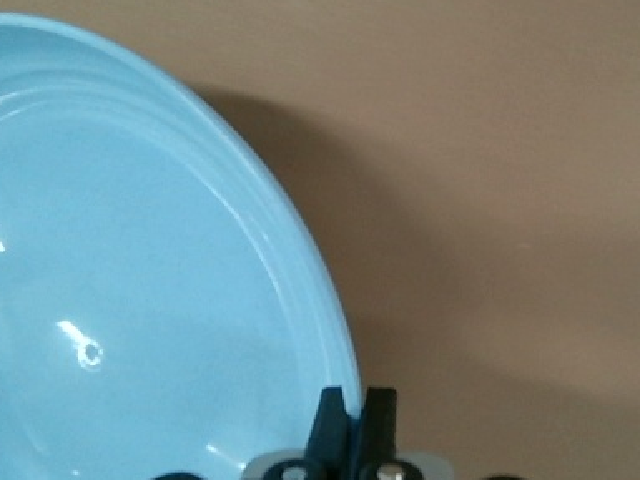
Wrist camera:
Note to self: check how much farther the surface at (452, 464) is from the camera than the surface at (185, 389). Measure in mm. 46 millimeters
what's the real distance the surface at (524, 235) to the blue plate seen at (70, 294)
Measure in mm. 136 millimeters
Depth of the blue plate seen at (70, 294) from the viewer? Measure in mm. 182 millimeters
